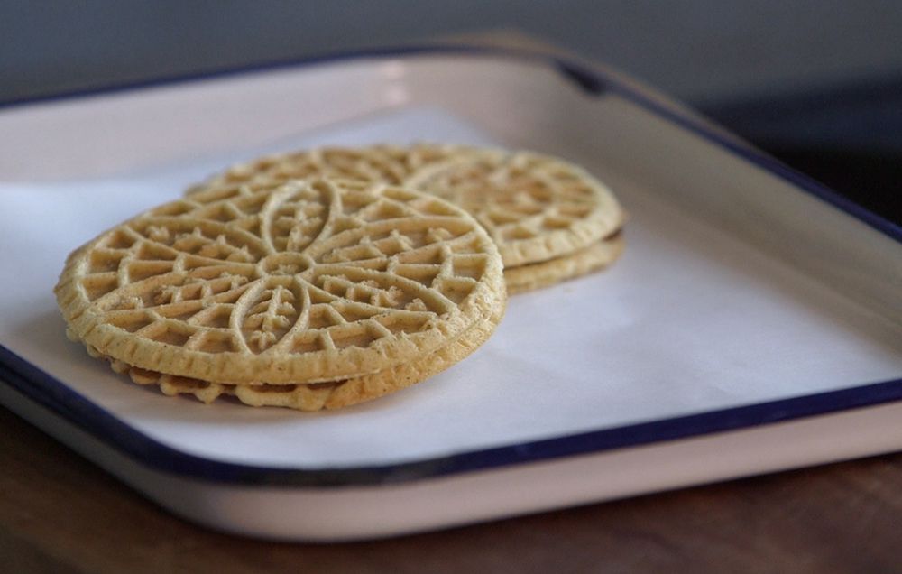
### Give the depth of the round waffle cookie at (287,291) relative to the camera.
Roughly 46.7cm.

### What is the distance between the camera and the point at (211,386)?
Roughly 44.2cm from the viewpoint.

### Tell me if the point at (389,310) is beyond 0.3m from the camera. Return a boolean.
True

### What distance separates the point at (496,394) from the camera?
Around 45.4cm.

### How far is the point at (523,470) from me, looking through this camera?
Around 40.8cm.

